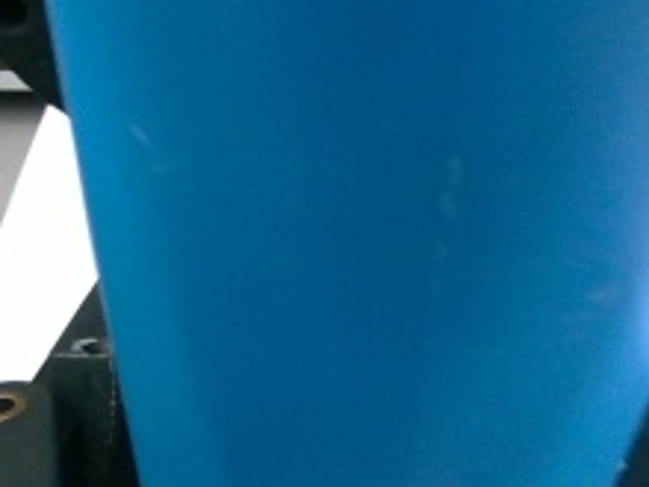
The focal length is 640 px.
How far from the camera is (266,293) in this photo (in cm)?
4.7

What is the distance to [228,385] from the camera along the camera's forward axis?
52mm

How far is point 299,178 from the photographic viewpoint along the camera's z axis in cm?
4.2

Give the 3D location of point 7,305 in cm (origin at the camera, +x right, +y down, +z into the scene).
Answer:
(-13.1, 2.5, 25.3)

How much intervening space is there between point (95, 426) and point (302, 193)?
49 mm

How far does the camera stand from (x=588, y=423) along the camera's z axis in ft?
0.195

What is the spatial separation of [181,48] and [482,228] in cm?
2.3

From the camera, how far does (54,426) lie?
0.220ft

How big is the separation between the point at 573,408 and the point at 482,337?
1.4 centimetres

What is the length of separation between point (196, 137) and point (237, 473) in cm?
3.2

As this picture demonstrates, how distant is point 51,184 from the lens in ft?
1.084

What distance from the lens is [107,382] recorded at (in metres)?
0.081

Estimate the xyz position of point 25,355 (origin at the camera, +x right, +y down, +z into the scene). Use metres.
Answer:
(-0.113, 0.042, 0.232)

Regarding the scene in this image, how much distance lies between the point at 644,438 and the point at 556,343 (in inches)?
1.52

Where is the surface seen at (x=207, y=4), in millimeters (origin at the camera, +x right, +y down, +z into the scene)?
(-7, -14, 37)

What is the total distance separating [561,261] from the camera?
0.155 feet

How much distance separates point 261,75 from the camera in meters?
0.039
